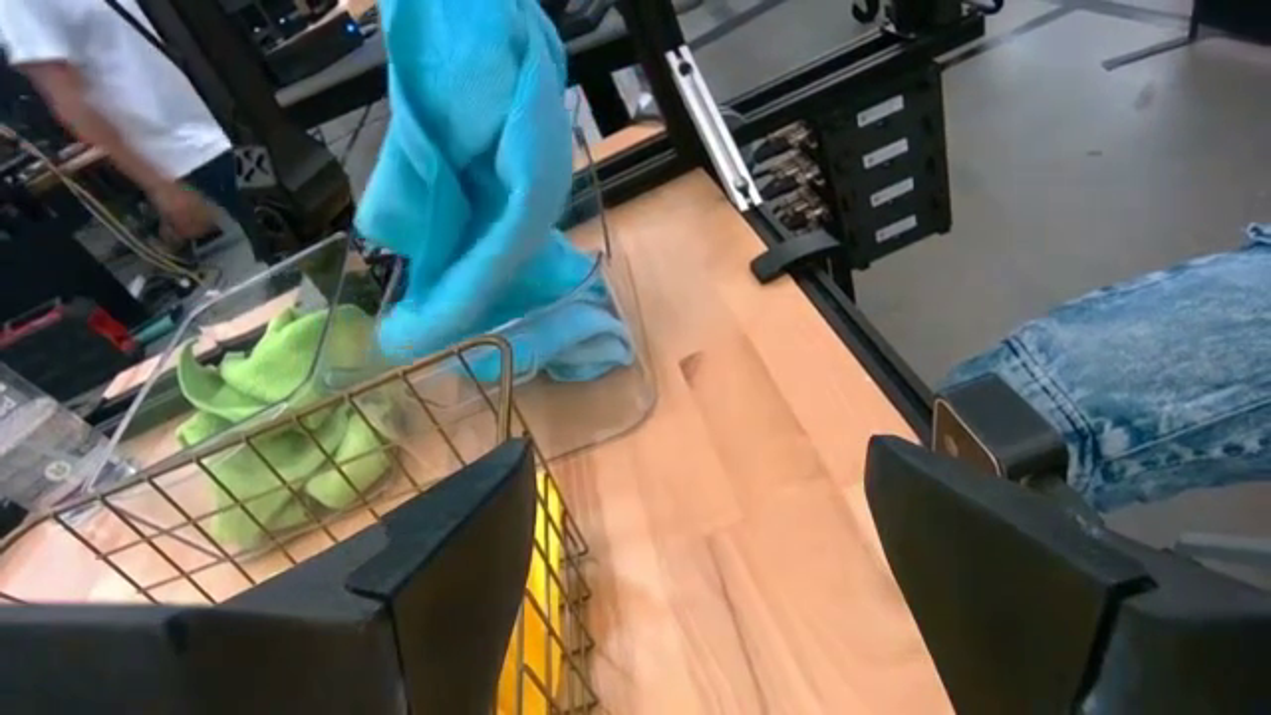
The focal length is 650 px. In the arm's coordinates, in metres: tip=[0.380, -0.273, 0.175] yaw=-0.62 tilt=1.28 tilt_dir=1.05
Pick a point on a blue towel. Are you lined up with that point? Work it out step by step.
Blue towel: pixel (467, 181)
Where the gripper would land if it went straight down: below the picture
Error right in the picture ≈ -0.119 m
Error up in the picture ≈ 0.270 m
Picture right, in the arm's axes = (cos(yaw), sin(yaw)) = (cos(-0.62), sin(-0.62)) = (0.814, -0.581)
Picture up, in the arm's axes = (-sin(yaw), cos(yaw)) = (0.581, 0.814)
Move = error right · picture right + error up · picture up = -0.119 · (0.814, -0.581) + 0.270 · (0.581, 0.814) = (0.060, 0.289) m
Goal = tip + move = (0.380, -0.273) + (0.060, 0.289) = (0.440, 0.016) m
Distance to move = √(0.060² + 0.289²) = 0.295 m
Lined up (within 0.02 m)? 0.295 ≥ 0.02, so no
